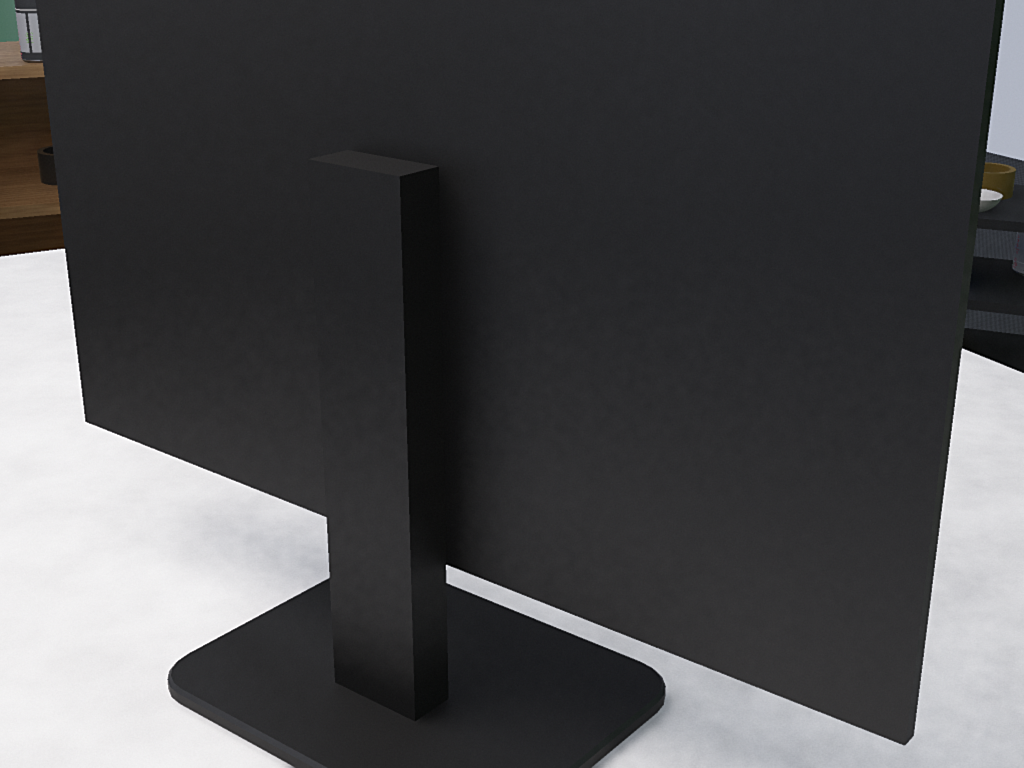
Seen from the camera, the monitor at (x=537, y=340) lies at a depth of 0.60 m.
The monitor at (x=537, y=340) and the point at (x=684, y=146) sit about 0.12 m from each other.
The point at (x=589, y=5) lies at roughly 0.54 m from the camera.
